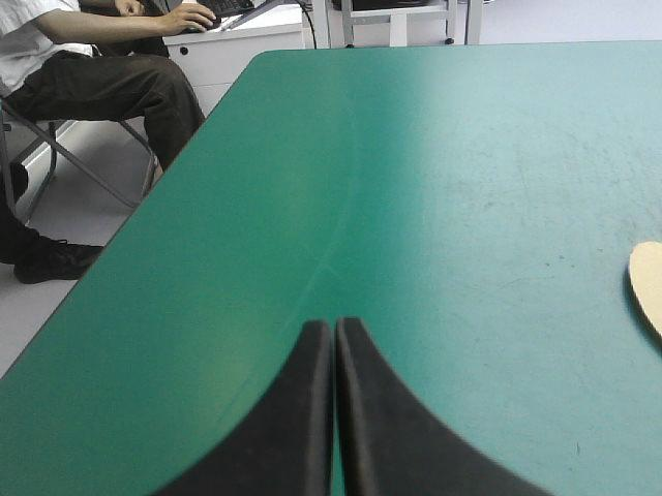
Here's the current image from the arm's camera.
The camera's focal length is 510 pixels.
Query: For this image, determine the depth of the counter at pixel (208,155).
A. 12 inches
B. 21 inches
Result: B. 21 inches
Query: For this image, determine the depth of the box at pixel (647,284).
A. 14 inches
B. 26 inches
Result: A. 14 inches
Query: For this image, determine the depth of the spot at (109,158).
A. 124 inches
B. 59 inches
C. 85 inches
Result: C. 85 inches
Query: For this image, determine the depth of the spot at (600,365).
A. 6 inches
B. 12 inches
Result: B. 12 inches
